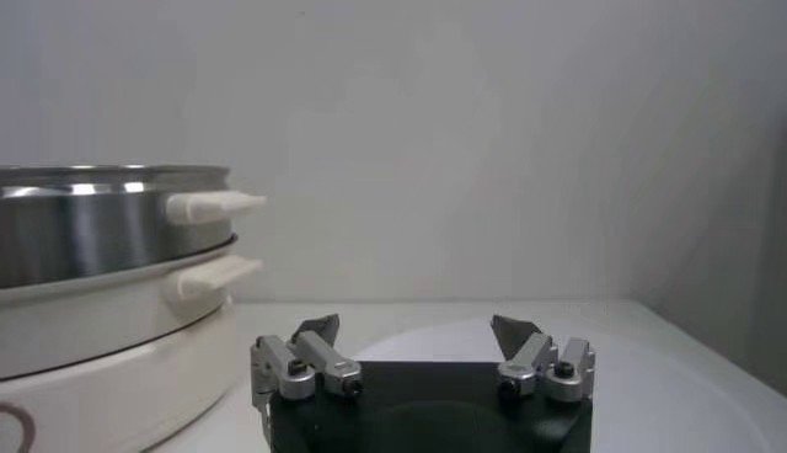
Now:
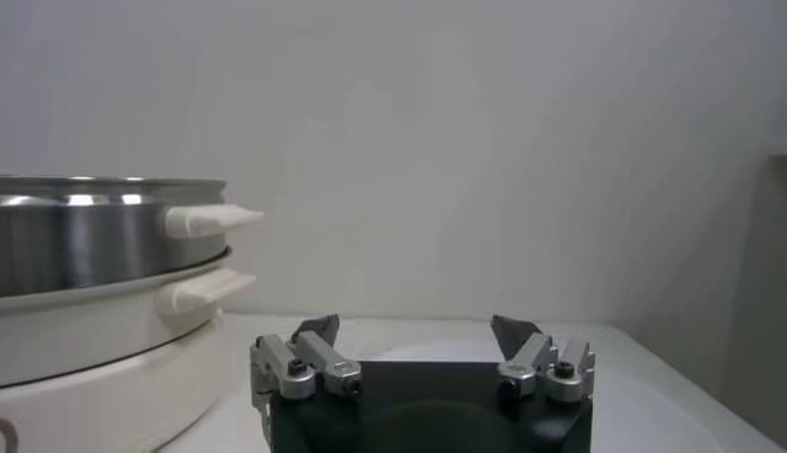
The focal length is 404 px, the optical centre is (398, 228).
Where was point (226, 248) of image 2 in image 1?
[233, 235]
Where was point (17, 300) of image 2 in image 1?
[25, 290]
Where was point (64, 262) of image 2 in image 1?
[69, 252]
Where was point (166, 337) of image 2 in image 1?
[175, 325]
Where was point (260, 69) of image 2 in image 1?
[260, 57]
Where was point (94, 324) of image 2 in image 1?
[102, 312]
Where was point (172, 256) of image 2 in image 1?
[177, 243]
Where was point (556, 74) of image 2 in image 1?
[562, 47]
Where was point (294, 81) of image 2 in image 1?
[295, 68]
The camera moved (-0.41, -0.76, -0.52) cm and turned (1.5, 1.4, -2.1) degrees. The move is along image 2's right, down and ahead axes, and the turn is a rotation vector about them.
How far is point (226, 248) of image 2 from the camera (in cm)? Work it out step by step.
In image 1: (233, 235)
Lens distortion: small
With the camera's turn undone = (233, 235) rotated by (-1.5, -1.4, 2.1) degrees = (221, 239)
Shift in y = 239 − 248 = -9 px, too small to triangulate
Estimated depth ≈ 39.9 cm
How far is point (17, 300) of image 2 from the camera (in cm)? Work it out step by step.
In image 1: (25, 290)
Lens distortion: small
With the camera's turn undone = (25, 290) rotated by (-1.5, -1.4, 2.1) degrees = (2, 288)
Shift in x = 2 − 17 = -15 px
Pixels from centre = 2 − 398 = -396 px
Depth = (focal length × move right − pixels from centre × move ahead) ÷ shift = (404 × (-0.41) − (-396) × (-0.52)) ÷ (-15) = (-165.64 − 205.92) ÷ (-15) = -371.56 ÷ (-15) = 24.8 cm
